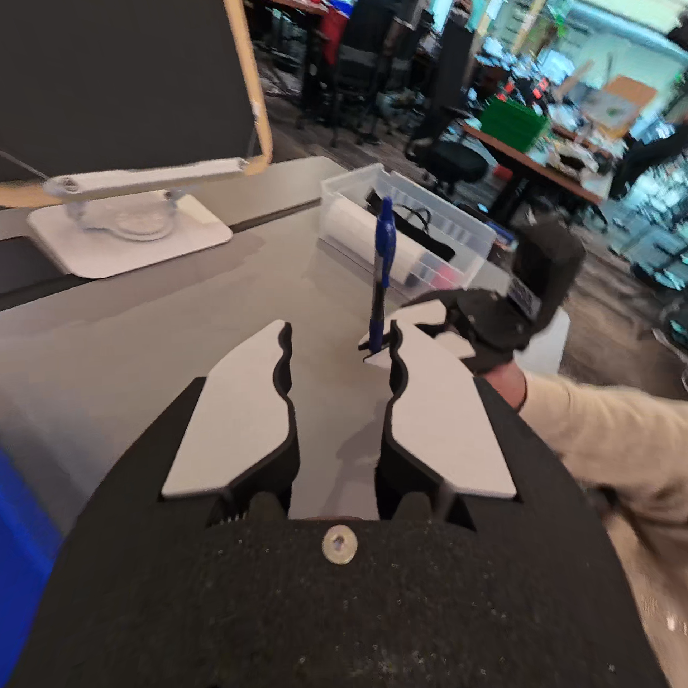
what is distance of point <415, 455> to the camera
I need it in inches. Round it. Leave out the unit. 3
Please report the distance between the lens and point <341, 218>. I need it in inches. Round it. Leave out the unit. 20
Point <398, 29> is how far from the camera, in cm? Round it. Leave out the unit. 247
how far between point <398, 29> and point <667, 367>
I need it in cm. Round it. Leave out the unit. 338
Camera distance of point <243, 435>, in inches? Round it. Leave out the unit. 3
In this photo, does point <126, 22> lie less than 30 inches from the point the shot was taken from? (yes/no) Yes
